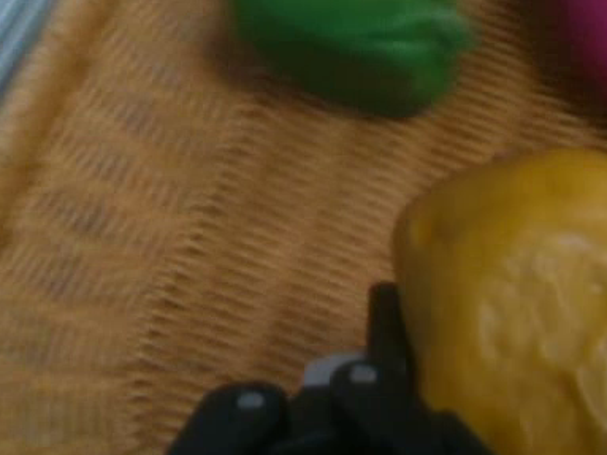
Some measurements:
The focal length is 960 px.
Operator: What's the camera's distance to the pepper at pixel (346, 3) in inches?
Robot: approx. 12.6 in
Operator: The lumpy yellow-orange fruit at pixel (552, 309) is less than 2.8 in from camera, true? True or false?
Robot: false
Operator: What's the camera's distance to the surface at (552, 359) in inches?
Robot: approx. 5.6 in
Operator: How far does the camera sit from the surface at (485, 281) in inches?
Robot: approx. 5.8 in
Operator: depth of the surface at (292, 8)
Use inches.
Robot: approx. 12.9 in
